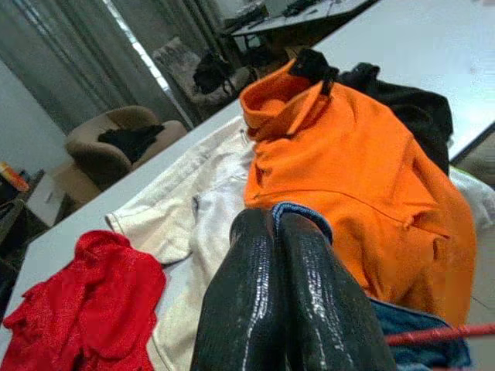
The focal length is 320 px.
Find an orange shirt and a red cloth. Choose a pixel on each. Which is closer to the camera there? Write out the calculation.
Orange shirt: at (336, 154), depth ≈ 34.7 cm
Red cloth: at (85, 320), depth ≈ 41.5 cm
Comparison: 34.7 < 41.5
Answer: orange shirt
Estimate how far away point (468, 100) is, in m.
0.45
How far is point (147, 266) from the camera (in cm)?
46.5
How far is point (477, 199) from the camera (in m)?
0.38
